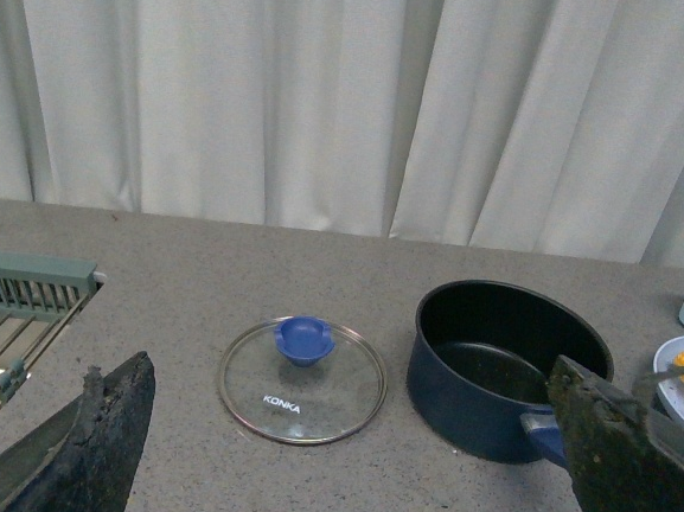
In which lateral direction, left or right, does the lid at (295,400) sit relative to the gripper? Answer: left
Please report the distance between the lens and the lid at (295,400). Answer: 454 mm
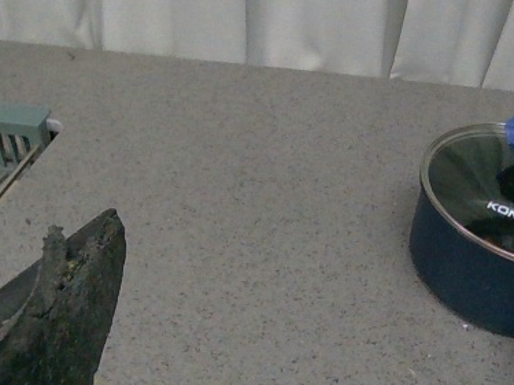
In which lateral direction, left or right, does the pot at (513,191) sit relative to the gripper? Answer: right
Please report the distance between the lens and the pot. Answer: 404 mm
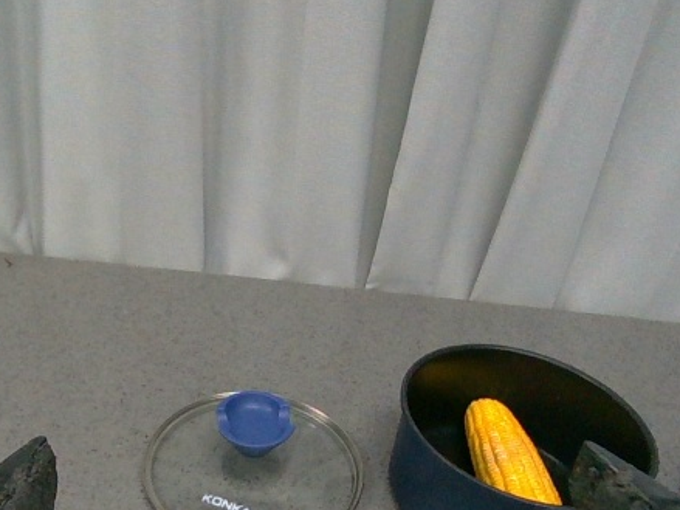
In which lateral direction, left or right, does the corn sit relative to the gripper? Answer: right
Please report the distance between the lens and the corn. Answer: 419 mm
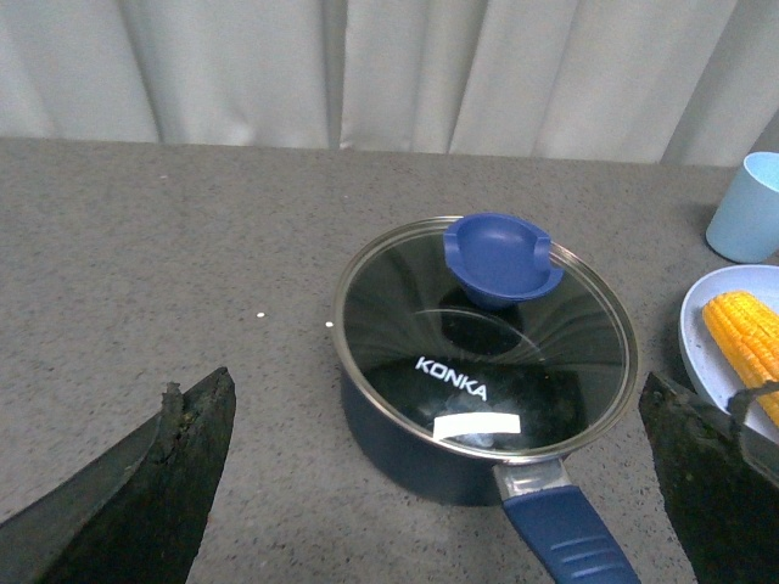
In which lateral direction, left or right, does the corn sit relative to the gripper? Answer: right
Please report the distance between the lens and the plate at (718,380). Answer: 351 mm
